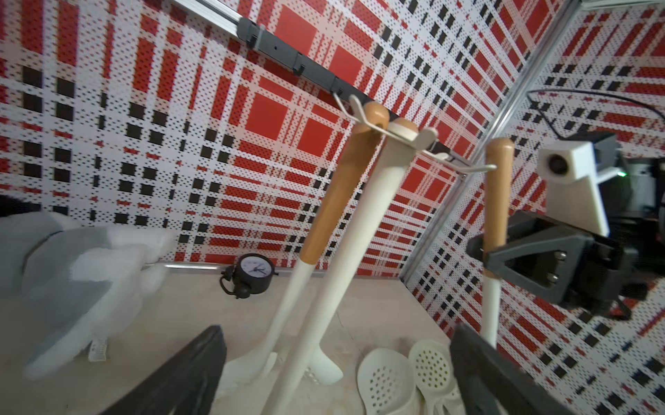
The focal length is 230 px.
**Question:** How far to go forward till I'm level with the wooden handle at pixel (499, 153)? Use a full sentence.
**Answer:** In the gripper's forward direction, the gap from the tips to the wooden handle at pixel (499, 153) measures 0.127 m.

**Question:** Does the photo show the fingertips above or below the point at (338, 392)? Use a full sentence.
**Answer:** In the photo, the fingertips are above the point at (338, 392).

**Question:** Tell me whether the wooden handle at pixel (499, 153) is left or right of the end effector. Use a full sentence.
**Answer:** Aligning the TCP with the wooden handle at pixel (499, 153) requires a shift to the right.

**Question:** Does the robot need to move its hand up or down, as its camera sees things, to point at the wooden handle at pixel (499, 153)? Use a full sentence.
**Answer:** Seen from the hand camera, aiming at the wooden handle at pixel (499, 153) calls for a shift up.

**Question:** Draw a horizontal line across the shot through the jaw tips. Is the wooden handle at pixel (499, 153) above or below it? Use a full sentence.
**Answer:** In the shot, the wooden handle at pixel (499, 153) is above the jaw tips.

